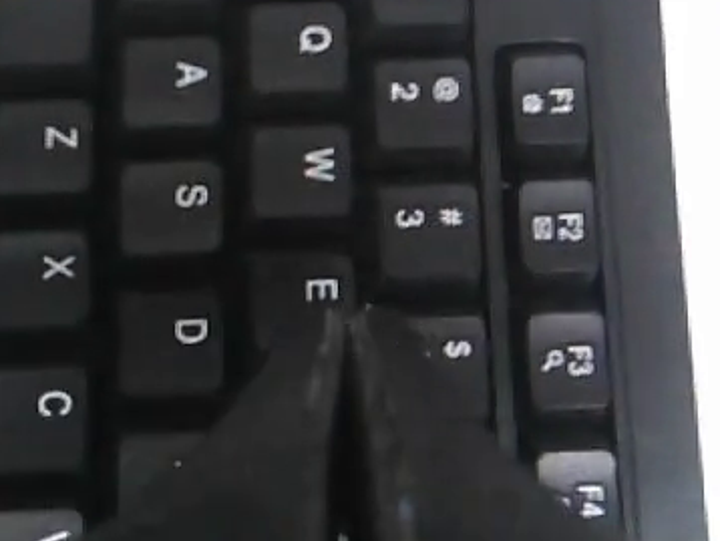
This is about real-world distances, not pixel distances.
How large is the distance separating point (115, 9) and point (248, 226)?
39 millimetres

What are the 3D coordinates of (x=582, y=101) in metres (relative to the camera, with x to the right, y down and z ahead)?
(0.034, -0.026, 0.151)

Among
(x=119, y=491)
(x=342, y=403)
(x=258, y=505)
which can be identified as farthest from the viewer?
(x=119, y=491)

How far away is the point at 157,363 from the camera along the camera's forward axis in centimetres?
14.5

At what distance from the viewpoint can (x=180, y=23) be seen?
5.86 inches

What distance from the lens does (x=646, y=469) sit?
0.495 feet

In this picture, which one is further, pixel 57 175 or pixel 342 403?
pixel 57 175

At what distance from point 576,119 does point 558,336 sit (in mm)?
33

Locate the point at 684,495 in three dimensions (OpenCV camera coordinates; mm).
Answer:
(47, 32, 151)

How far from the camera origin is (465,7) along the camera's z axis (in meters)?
0.151

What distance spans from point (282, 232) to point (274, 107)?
0.019 m

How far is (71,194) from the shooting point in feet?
0.479

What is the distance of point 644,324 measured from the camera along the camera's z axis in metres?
0.152

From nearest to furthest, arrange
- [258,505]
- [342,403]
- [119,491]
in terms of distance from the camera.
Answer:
[258,505], [342,403], [119,491]

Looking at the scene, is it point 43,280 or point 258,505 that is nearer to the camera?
point 258,505

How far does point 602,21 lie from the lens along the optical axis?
0.506 ft

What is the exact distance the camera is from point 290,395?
0.094 metres

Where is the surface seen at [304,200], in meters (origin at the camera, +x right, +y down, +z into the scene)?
(-0.008, -0.010, 0.148)

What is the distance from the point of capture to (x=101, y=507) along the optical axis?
144mm

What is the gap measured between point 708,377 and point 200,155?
0.091 meters

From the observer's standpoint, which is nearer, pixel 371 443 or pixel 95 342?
pixel 371 443
